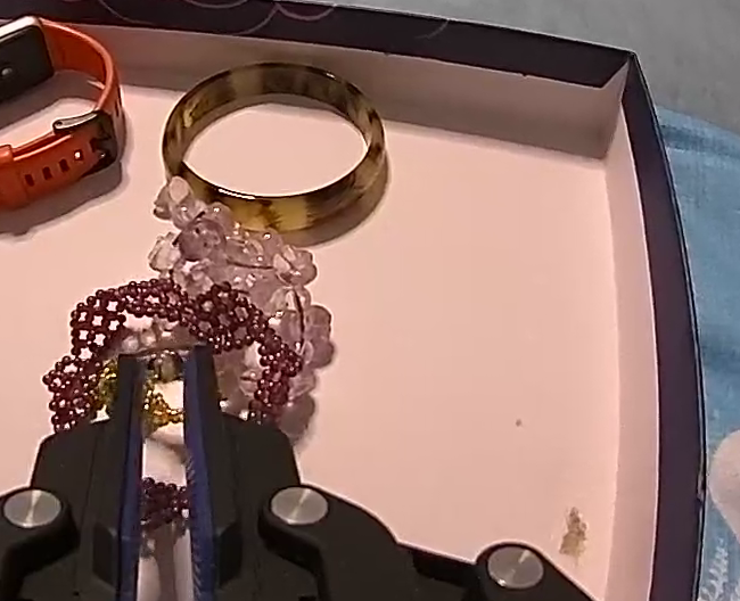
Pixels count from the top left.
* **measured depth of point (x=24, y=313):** 15.6 centimetres
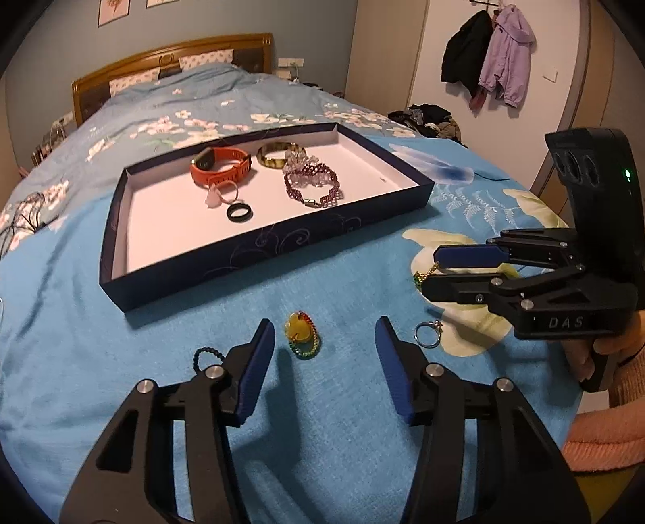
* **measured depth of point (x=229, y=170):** 22.3 centimetres
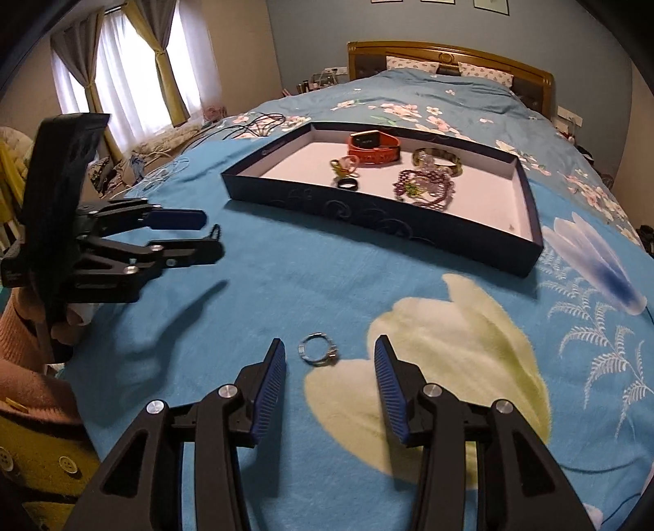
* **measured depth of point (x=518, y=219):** 18.3 centimetres
